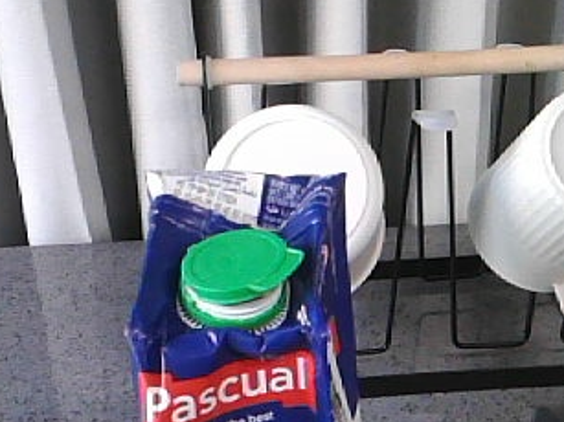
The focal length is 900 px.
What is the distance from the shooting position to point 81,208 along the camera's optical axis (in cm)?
65.4

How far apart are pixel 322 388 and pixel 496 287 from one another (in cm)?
36.4

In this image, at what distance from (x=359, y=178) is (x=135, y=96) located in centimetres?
25.3

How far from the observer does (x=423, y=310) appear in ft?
1.852

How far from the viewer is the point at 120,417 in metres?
0.490

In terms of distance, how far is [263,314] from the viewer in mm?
243

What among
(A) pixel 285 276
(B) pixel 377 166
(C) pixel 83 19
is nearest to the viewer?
(A) pixel 285 276

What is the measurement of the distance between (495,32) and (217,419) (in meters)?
0.444

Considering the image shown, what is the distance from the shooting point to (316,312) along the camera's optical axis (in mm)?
241

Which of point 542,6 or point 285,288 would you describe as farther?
point 542,6

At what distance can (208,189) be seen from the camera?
0.279 meters

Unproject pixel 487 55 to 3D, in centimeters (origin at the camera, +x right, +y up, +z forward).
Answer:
(10.8, 8.1, 47.2)

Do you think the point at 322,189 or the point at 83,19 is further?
the point at 83,19

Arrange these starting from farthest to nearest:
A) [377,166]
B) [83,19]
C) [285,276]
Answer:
[83,19]
[377,166]
[285,276]

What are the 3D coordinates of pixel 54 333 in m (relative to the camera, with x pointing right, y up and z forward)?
(-0.141, -0.076, 0.566)

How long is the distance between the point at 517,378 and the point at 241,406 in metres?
0.285

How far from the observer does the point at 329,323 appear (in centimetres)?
24.4

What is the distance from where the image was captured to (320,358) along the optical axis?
0.243 meters

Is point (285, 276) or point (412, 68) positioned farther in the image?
point (412, 68)

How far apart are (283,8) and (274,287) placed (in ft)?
1.345

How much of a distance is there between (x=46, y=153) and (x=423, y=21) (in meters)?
0.275

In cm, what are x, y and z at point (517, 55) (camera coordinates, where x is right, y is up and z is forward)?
(12.4, 8.1, 47.2)

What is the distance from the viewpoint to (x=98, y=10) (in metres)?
0.621
